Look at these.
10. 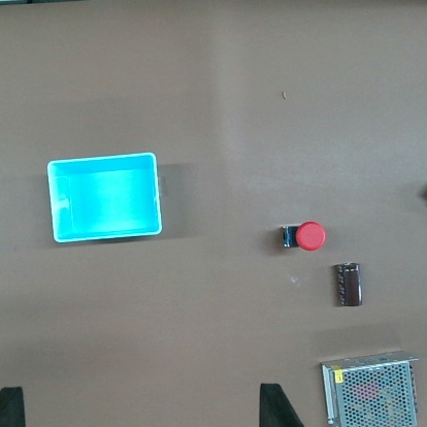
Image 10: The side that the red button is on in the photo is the right.
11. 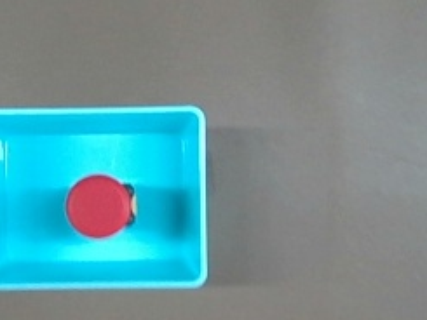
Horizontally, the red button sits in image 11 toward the left.
